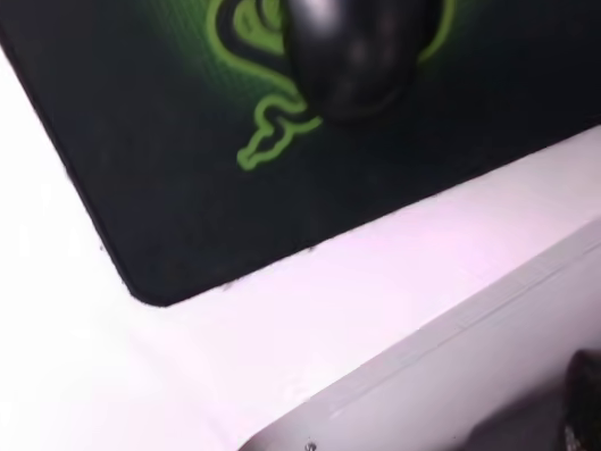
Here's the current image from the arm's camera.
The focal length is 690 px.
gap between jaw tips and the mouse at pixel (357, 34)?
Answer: ~18 centimetres.
